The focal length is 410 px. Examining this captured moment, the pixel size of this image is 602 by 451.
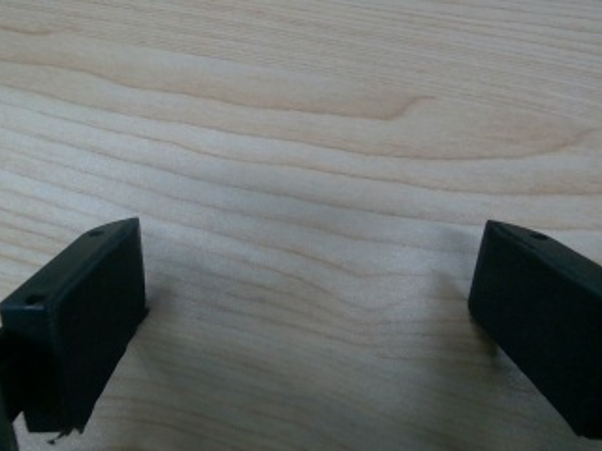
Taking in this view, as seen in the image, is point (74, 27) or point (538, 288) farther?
point (74, 27)

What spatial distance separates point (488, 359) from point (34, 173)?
0.430 feet

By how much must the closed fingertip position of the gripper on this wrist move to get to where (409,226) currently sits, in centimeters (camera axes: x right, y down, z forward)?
(3.0, -0.6, 0.1)

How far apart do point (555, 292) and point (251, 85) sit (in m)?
0.10

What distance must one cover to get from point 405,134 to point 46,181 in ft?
0.36

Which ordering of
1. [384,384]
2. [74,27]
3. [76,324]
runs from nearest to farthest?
1. [76,324]
2. [384,384]
3. [74,27]

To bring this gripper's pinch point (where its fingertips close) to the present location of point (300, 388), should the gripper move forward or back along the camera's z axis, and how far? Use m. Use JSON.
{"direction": "back", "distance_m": 0.020}

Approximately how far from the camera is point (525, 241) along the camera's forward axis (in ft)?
0.26

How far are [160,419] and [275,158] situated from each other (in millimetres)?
75

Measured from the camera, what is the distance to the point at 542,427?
9.3 centimetres

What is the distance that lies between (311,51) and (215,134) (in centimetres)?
4.9

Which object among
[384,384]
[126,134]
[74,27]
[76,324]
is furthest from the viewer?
[74,27]

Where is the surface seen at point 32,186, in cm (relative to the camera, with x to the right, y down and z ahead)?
(-7.7, -1.1, 11.2)

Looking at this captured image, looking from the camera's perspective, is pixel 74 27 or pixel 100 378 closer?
pixel 100 378

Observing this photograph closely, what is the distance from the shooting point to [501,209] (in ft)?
0.39

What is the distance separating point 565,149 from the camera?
130 millimetres

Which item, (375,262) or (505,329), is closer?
(505,329)

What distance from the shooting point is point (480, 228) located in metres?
0.12

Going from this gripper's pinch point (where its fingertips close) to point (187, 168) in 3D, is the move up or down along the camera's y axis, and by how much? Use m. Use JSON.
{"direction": "up", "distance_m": 0.023}

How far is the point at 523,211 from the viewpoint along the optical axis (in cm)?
11.9

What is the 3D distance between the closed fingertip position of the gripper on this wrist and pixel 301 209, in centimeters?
1.1

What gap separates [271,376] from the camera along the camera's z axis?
0.09m

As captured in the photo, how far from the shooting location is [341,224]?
0.11 metres

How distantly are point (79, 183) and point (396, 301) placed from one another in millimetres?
93

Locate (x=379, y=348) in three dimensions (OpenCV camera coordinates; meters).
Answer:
(0.018, 0.029, 0.098)

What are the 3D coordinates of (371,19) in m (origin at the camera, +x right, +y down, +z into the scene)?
(0.026, -0.077, 0.154)

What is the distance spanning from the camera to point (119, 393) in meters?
0.09
